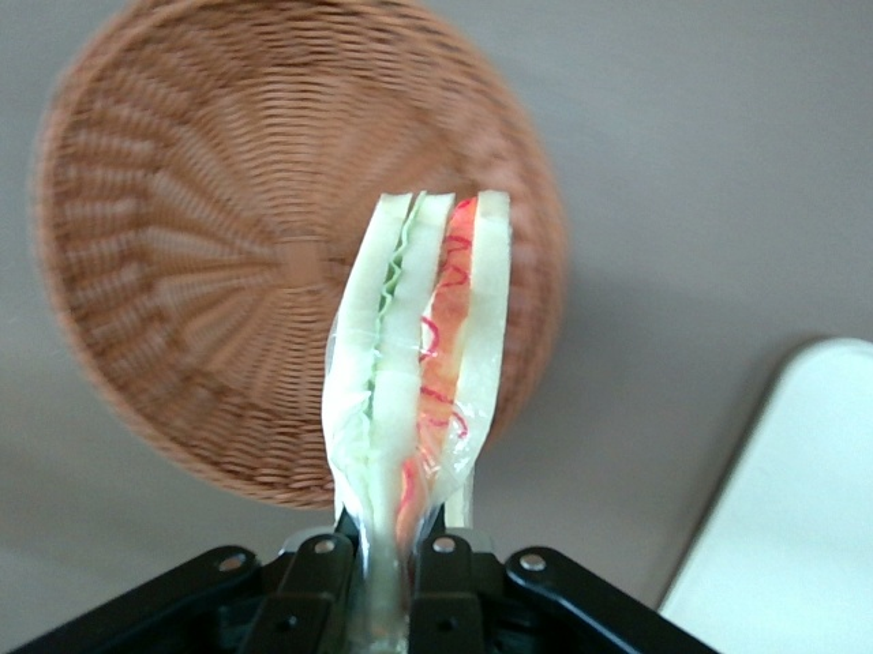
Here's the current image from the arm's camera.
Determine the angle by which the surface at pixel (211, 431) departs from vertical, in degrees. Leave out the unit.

32

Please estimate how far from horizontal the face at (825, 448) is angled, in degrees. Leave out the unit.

1

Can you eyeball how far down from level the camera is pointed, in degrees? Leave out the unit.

73

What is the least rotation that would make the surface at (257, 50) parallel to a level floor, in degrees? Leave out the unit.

61

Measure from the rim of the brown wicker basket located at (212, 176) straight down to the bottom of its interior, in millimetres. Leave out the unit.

46

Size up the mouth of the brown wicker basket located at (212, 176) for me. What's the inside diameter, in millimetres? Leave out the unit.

278

